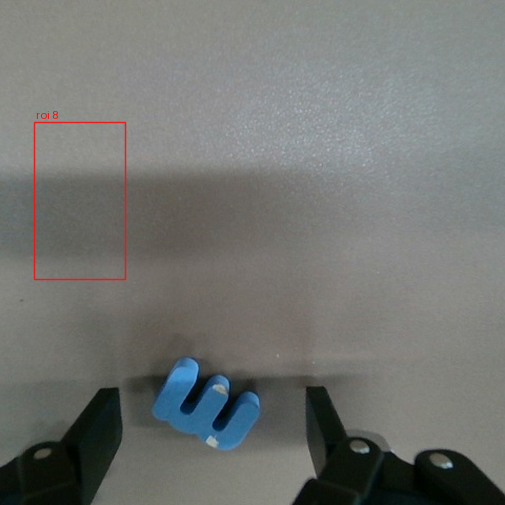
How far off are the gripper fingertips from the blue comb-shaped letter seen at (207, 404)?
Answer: 17 mm
